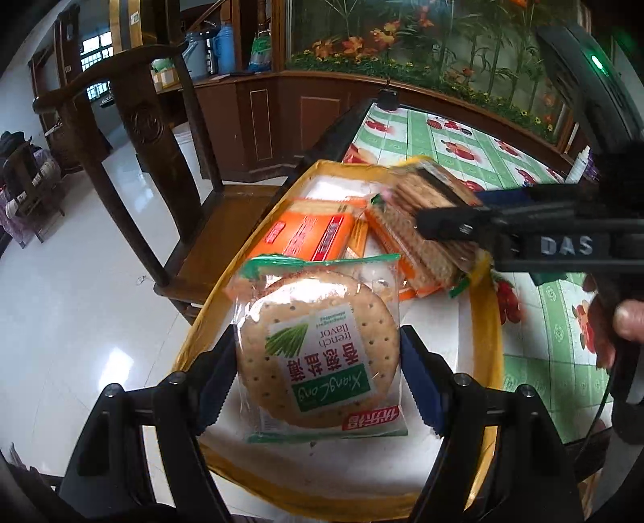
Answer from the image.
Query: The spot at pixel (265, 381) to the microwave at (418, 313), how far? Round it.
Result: I don't see the microwave anywhere in the frame.
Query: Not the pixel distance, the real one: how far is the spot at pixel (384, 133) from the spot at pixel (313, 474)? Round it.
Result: Around 54 cm
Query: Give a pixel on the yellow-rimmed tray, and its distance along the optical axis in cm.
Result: (488, 322), 15 cm
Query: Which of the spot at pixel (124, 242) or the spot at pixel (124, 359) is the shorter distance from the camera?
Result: The spot at pixel (124, 359)
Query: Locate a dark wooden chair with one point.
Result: (153, 133)
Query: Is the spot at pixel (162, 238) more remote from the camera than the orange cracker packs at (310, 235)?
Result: Yes
